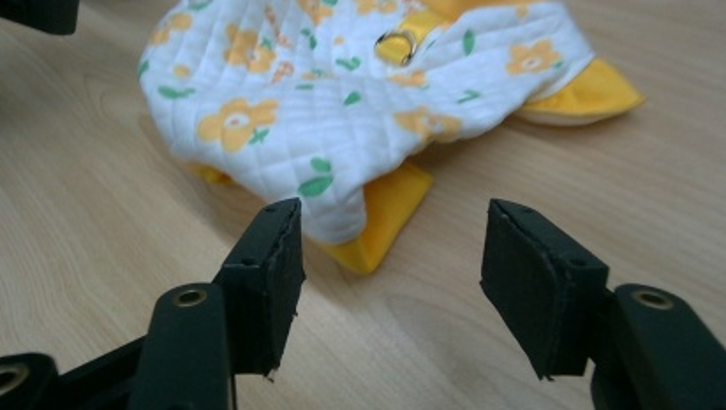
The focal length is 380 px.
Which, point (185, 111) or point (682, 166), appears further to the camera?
point (682, 166)

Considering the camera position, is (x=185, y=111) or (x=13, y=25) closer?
(x=185, y=111)

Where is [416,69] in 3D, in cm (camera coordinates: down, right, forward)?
(-7.5, 2.9, 21.0)

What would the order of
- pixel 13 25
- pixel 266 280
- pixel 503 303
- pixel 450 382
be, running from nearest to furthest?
pixel 266 280
pixel 503 303
pixel 450 382
pixel 13 25

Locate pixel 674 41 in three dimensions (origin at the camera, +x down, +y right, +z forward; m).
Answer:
(-0.099, 0.188, 0.231)

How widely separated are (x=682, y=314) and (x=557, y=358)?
22mm

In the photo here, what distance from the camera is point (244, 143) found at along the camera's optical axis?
5.62 inches

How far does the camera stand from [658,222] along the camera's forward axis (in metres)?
0.161

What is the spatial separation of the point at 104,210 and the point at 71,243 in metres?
0.020

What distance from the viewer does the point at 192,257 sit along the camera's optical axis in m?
0.166

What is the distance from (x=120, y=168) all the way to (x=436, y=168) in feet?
0.539

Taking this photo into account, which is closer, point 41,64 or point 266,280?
point 266,280

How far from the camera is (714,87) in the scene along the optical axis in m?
0.206

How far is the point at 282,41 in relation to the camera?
21.1 cm

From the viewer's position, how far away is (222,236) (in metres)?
0.171

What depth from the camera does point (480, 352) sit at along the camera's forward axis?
0.443 ft

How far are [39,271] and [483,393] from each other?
19.0cm

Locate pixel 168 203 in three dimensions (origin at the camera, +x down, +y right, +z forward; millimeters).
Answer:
(-1, -95, 185)

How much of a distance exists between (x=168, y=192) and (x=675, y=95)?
269 mm

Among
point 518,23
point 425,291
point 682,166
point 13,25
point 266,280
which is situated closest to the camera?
point 266,280

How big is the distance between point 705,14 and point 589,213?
0.628ft

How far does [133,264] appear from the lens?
0.166 metres

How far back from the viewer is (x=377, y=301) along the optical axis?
14.9 cm
